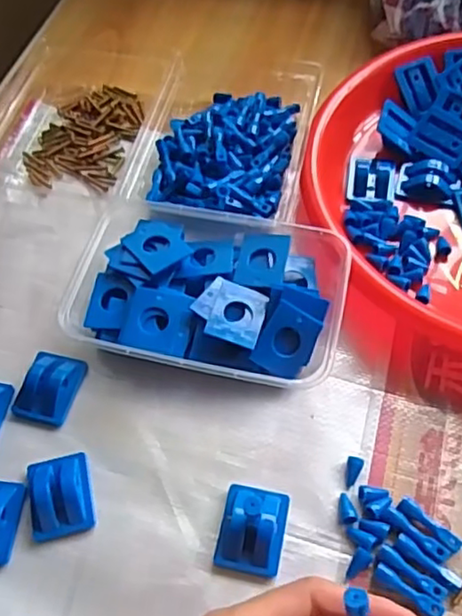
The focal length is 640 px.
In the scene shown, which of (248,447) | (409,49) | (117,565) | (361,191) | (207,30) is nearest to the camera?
(117,565)

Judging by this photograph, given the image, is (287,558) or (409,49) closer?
(287,558)

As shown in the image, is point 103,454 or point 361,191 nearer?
point 103,454

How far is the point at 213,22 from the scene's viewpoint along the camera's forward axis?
2.004ft

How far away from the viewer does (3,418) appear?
384 mm

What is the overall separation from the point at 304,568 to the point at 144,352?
0.146 metres

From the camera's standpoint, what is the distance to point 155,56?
586 millimetres

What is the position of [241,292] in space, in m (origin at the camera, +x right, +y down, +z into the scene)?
(0.006, -0.009, 0.396)

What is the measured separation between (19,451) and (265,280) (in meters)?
0.180

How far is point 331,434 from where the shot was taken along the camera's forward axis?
373 mm

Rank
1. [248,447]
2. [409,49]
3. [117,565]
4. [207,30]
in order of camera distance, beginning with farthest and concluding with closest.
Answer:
[207,30] > [409,49] > [248,447] > [117,565]

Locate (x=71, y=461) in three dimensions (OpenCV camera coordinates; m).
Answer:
(-0.092, 0.089, 0.362)

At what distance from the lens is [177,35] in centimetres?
60.1

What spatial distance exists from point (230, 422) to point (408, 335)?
127 millimetres

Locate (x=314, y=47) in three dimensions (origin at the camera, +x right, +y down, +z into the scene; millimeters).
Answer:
(75, -234, 583)

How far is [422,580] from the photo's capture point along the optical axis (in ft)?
1.054

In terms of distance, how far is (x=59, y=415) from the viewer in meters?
0.381

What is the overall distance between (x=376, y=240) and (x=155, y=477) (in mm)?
217

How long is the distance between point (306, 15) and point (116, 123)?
22.3 cm

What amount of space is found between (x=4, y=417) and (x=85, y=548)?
0.320ft

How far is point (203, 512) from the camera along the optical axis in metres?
0.349

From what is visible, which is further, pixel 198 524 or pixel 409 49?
pixel 409 49

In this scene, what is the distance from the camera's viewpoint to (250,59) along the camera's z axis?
0.576 metres
